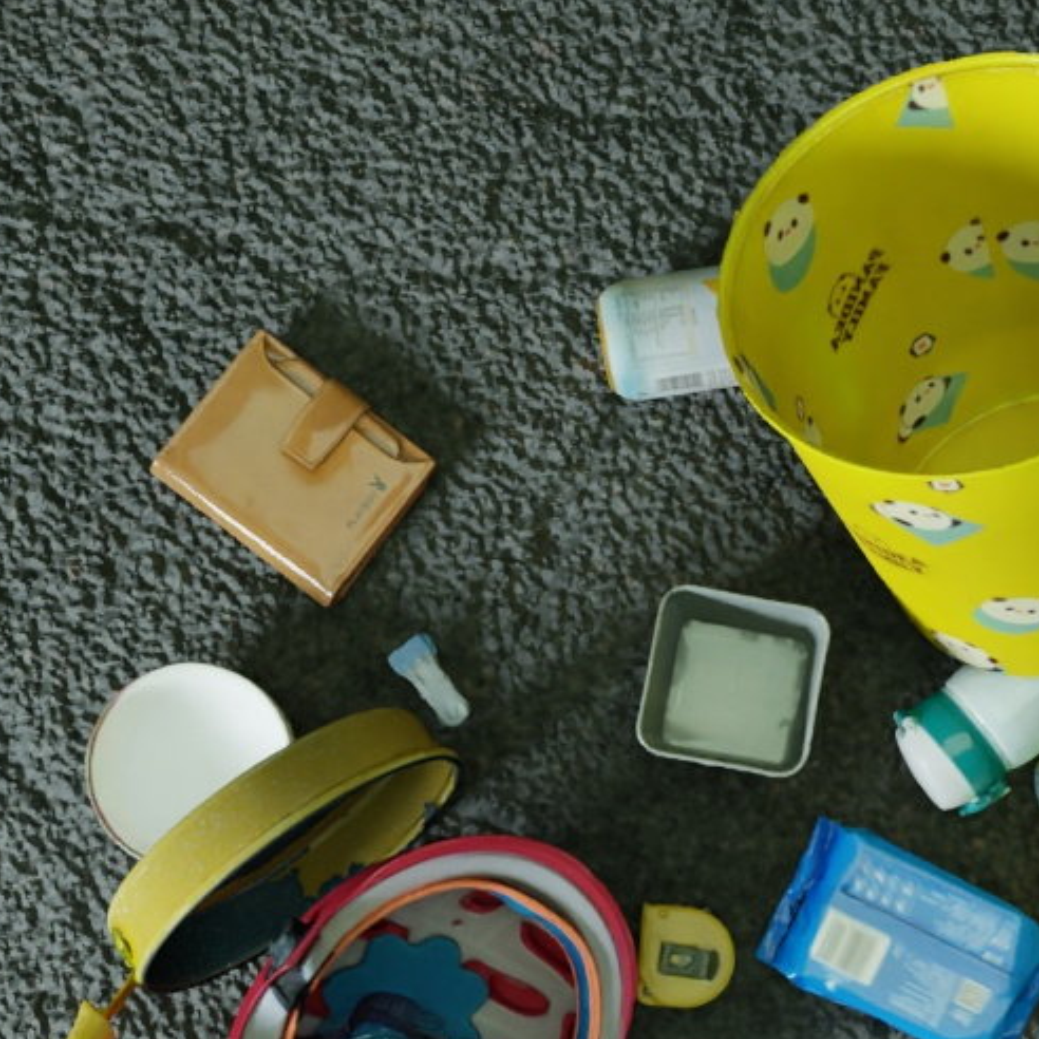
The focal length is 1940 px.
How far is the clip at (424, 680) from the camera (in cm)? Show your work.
Edges: (403, 643), (464, 722)
Real size ≈ 5.7 cm
Size in pixels = √((464 − 403)² + (722 − 643)²) = 100 px
Distance = focal length × real size ÷ size in pixels = 1940 × 5.7 ÷ 100 = 110.6 cm
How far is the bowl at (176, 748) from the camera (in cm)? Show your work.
Edges: (96, 815), (263, 689)
Real size ≈ 11.7 cm
Size in pixels = √((263 − 96)² + (815 − 689)²) = 209 px
Distance = focal length × real size ÷ size in pixels = 1940 × 11.7 ÷ 209 = 108.6 cm
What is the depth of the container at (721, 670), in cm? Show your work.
Edges: (647, 665), (819, 697)
Real size ≈ 9.5 cm
Size in pixels = √((819 − 647)² + (697 − 665)²) = 175 px
Distance = focal length × real size ÷ size in pixels = 1940 × 9.5 ÷ 175 = 105.3 cm
